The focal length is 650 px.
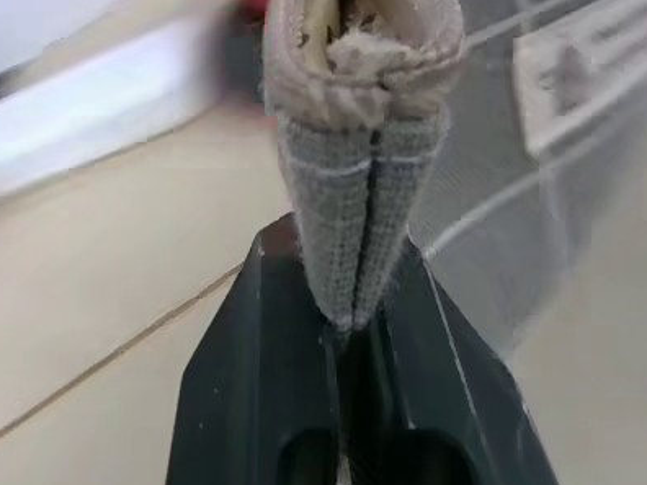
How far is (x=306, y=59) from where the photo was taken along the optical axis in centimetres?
6.2

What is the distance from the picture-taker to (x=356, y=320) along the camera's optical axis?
2.65 inches

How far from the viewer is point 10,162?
1.254 ft

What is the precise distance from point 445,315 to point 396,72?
26mm

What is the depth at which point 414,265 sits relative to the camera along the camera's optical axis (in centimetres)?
7.2

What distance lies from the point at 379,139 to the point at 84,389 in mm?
235

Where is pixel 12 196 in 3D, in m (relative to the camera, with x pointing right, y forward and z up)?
(-0.195, 0.386, 0.029)

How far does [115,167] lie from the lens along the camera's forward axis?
373mm

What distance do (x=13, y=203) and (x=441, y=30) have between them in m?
0.39

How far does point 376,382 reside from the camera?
0.205 feet

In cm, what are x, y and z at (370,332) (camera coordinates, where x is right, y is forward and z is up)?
(0.4, 6.6, -0.9)

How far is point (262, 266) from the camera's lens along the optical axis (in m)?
0.07

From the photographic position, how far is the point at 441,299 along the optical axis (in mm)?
69

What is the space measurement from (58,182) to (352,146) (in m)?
0.37

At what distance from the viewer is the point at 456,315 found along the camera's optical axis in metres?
0.07

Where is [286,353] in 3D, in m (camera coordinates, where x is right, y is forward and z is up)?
(-0.004, 0.063, -0.011)

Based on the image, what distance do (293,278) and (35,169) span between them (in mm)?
356
